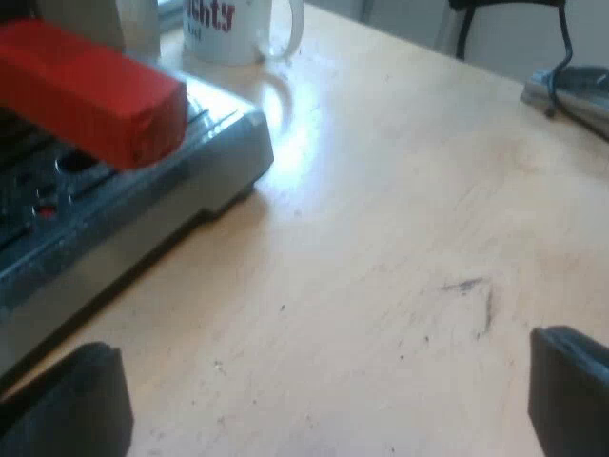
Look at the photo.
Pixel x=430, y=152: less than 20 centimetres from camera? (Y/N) N
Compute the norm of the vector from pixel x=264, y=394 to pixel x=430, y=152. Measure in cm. 27 centimetres
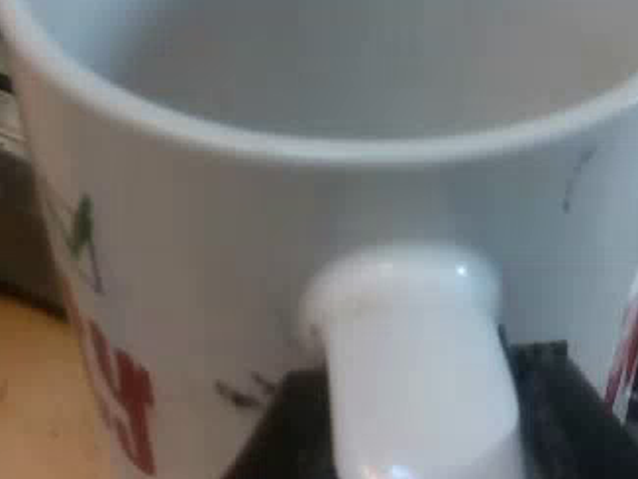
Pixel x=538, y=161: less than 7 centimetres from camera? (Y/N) N
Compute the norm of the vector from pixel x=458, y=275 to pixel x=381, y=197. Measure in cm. 1 centimetre
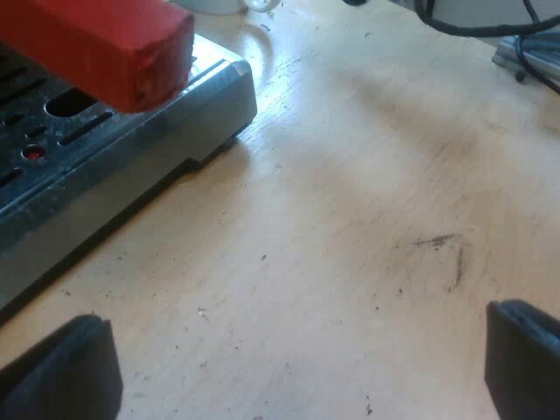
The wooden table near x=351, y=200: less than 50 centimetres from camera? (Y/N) Y
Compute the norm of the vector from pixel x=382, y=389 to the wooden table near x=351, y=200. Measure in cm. 14 centimetres
